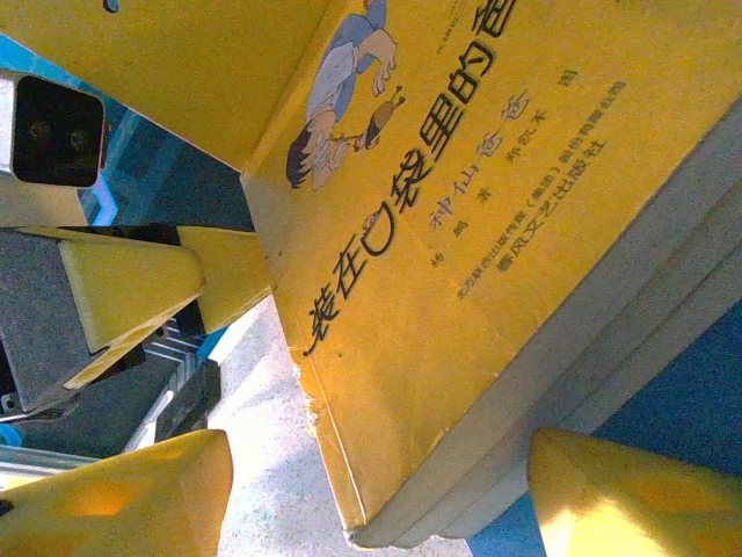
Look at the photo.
Input: In its own camera frame, must the tool tip rise or drop to point straight at the yellow books located at column 487, row 232?
Output: up
Input: If the end effector should aim straight at the blue board located at column 684, row 396, what in-plane move is needed in centimetres?
Output: right 6.1, then up 1.2
Input: Which direction, left or right, aligns the end effector with the yellow books located at column 487, row 232?
Output: right
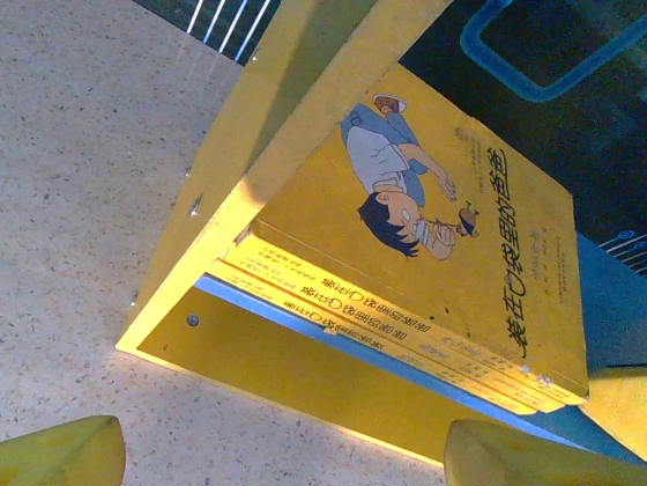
Input: Which direction, left or right, aligns the end effector with the yellow books located at column 439, row 255?
Output: right
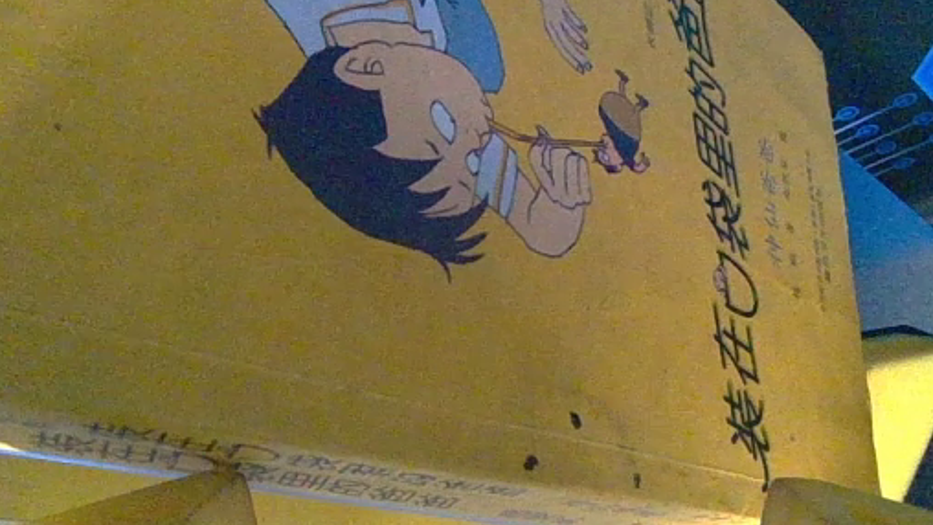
Input: Which direction, left or right, aligns the end effector with the yellow books located at column 94, row 180?
Output: left
